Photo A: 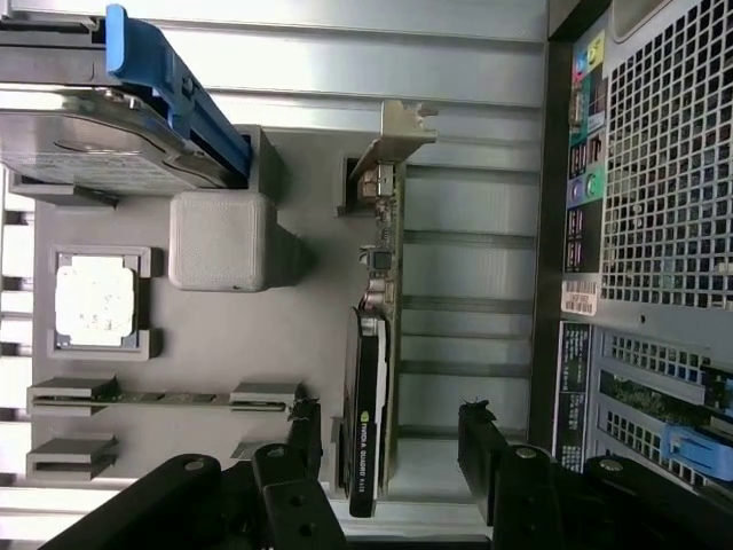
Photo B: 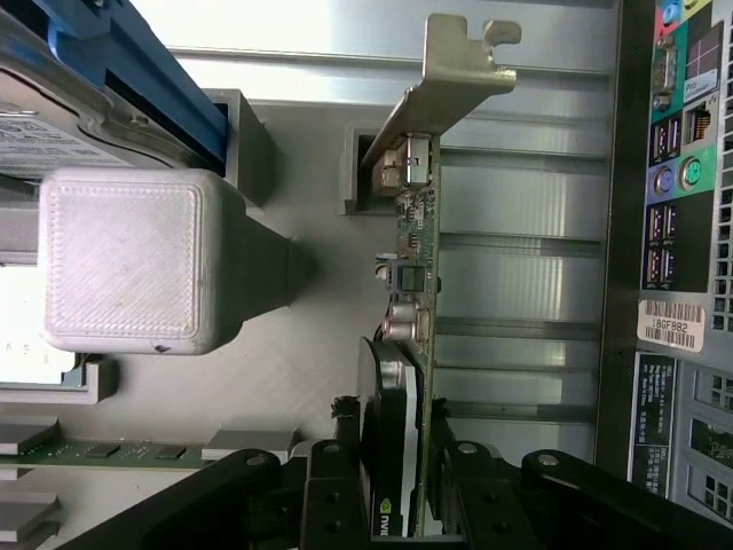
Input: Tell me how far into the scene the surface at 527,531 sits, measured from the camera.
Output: 7.4 cm.
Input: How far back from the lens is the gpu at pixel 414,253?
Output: 14.9 cm.
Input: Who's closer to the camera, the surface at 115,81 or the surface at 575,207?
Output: The surface at 115,81.
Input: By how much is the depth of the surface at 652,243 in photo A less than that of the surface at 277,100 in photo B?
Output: 2.8 cm.
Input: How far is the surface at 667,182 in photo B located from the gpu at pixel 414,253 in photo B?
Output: 11.7 cm.
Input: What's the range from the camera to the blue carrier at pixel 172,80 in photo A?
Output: 12.7 cm.
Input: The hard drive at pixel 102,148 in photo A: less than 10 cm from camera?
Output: No.
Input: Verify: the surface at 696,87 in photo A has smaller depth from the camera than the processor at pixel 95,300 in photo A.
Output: Yes.
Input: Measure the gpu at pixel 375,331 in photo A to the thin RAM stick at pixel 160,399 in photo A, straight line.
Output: 13.5 cm.
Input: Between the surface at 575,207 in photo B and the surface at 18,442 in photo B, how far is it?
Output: 26.3 cm.
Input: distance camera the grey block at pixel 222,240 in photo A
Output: 12.7 cm.
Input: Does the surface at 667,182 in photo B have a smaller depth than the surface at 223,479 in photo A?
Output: No.
